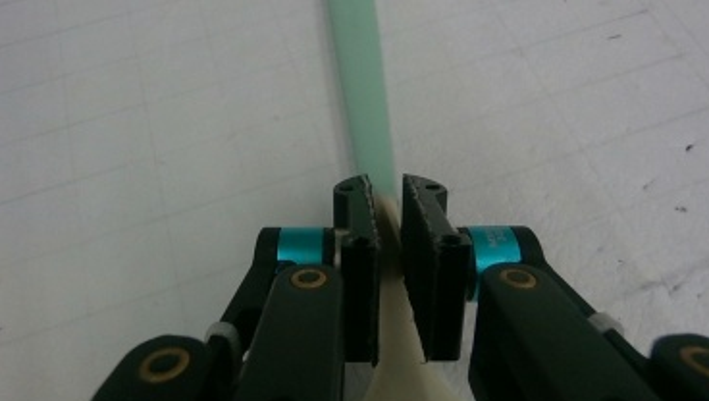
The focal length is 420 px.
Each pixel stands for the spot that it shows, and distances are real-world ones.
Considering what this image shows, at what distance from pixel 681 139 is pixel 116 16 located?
18.5cm

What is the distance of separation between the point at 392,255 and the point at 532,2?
10.7cm

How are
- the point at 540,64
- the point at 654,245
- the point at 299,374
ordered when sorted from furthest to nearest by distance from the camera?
the point at 540,64
the point at 654,245
the point at 299,374

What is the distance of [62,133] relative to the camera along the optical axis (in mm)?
125

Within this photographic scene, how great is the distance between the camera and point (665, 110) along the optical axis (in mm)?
128

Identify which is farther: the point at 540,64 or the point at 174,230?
the point at 540,64

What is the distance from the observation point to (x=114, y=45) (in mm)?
137

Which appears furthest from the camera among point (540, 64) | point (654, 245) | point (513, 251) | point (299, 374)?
point (540, 64)

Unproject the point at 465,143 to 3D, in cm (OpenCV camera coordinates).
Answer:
(3.2, -1.7, 12.4)

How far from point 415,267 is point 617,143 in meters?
0.082

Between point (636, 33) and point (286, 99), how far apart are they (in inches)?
4.60

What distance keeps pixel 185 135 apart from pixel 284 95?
1.27 inches

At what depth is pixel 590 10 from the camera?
143mm

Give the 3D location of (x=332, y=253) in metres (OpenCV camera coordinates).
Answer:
(-0.004, 0.010, 0.078)

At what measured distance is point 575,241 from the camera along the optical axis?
0.372 ft

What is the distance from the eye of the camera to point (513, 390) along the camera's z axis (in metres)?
0.061

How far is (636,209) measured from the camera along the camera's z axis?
0.383 feet

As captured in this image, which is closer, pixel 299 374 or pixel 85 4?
pixel 299 374

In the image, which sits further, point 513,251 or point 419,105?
point 419,105

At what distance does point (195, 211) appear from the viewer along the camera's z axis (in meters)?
0.116

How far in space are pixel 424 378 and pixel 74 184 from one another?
0.110 metres

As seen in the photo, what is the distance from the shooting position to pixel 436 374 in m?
0.087

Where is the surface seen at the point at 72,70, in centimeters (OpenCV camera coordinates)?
(-9.3, -4.3, 13.3)
